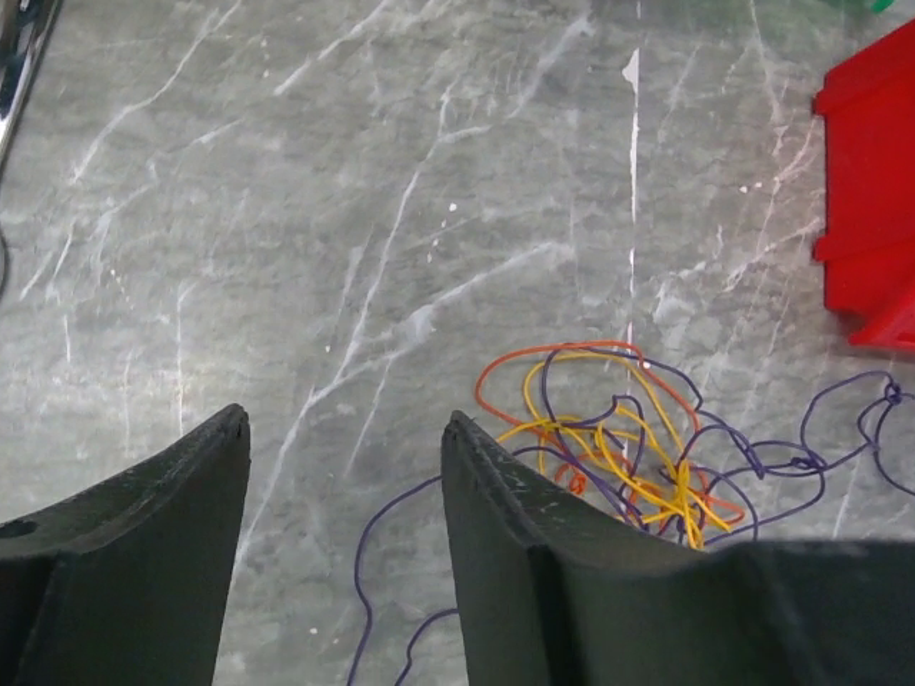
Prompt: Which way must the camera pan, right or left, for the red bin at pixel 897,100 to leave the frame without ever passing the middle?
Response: left

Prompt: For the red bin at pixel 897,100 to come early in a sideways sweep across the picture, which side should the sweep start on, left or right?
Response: right

